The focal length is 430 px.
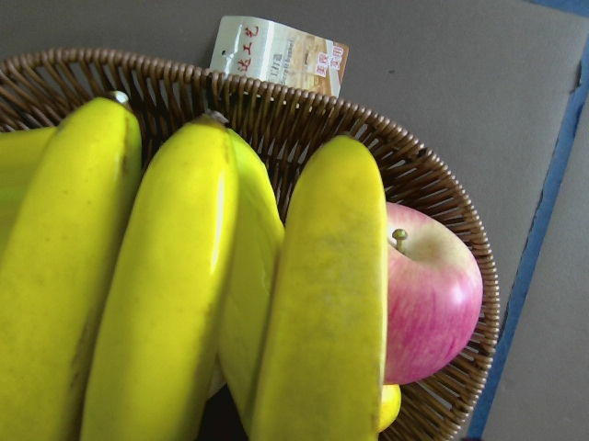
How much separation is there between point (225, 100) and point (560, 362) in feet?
0.837

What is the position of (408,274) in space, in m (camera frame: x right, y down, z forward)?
(0.044, 0.022, 0.166)

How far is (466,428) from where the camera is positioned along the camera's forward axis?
27.0 cm

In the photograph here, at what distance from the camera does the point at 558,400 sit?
269 millimetres

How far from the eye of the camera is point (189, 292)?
0.127 m

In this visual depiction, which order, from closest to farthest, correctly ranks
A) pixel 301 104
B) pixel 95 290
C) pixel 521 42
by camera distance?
pixel 95 290 → pixel 301 104 → pixel 521 42

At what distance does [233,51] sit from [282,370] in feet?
0.576

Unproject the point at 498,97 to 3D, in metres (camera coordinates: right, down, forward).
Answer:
(0.115, -0.069, 0.242)

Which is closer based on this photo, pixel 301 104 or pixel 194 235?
pixel 194 235

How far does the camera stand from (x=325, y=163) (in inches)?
5.39

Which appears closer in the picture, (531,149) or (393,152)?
(393,152)

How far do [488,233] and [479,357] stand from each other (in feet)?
0.243

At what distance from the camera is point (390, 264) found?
0.556ft

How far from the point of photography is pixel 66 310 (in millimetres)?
129

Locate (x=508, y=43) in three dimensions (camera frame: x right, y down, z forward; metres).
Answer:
(0.119, -0.099, 0.238)

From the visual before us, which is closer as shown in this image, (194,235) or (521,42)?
(194,235)

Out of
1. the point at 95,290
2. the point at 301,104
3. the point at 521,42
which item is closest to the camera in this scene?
the point at 95,290

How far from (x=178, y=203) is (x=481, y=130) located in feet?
0.616

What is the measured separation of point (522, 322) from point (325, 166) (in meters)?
0.197

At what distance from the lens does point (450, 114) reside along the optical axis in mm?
242

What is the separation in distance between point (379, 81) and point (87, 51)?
148 millimetres

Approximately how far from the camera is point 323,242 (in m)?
0.121

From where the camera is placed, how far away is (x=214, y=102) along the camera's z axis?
20.2 centimetres
